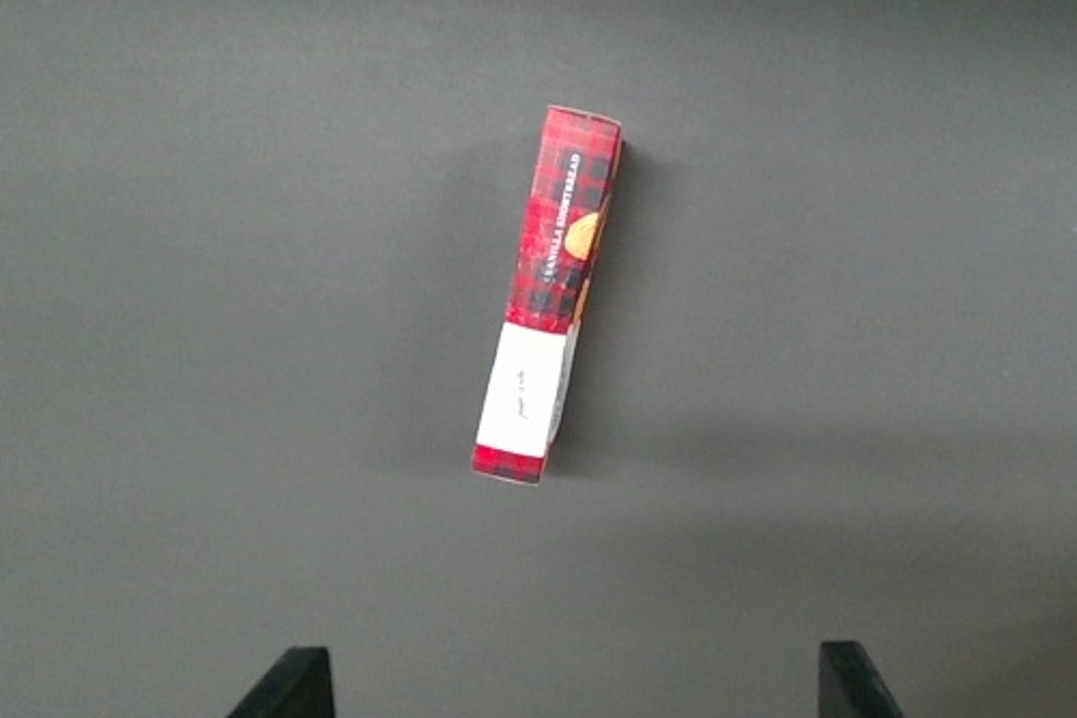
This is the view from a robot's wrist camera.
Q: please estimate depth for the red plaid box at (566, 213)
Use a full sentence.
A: The z-distance from the camera to the red plaid box at (566, 213) is 44.2cm.
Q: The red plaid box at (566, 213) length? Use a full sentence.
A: Taking its longest dimension, the red plaid box at (566, 213) measures about 21.8cm.
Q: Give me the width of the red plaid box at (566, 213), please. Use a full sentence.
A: The width of the red plaid box at (566, 213) is 4.2cm.
